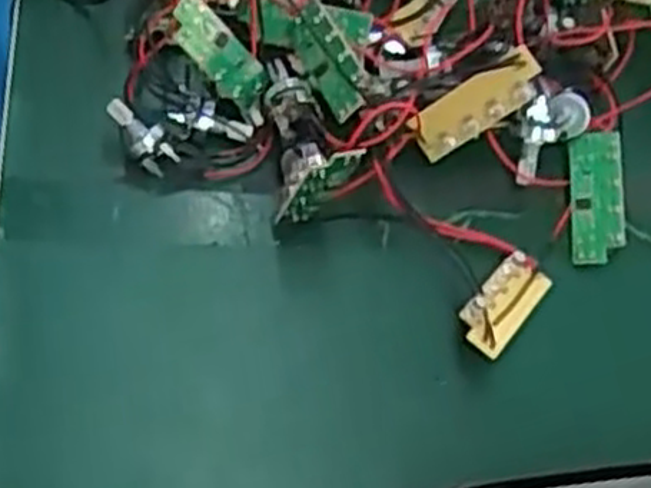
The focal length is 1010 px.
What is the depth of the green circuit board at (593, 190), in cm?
35.9
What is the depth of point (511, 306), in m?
0.334
